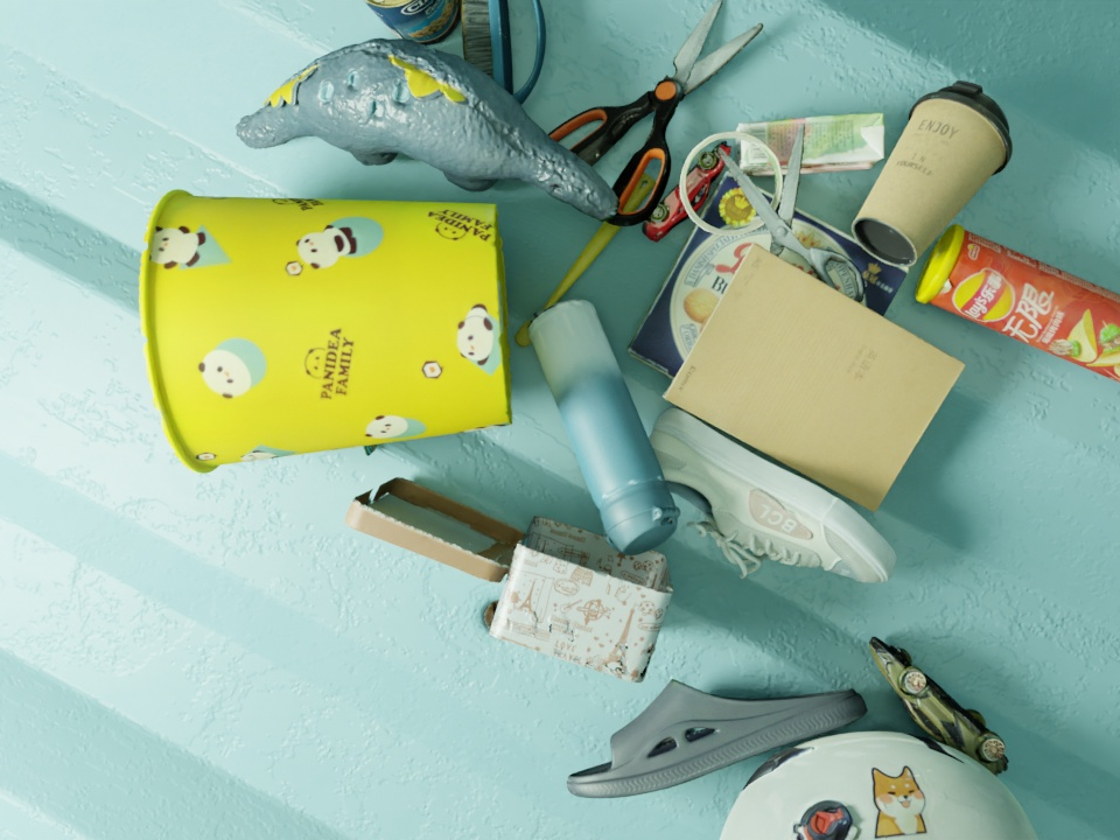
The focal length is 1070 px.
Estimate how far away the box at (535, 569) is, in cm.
89.4
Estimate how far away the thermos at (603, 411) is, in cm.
90.3
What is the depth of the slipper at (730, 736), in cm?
93.9
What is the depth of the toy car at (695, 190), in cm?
93.3
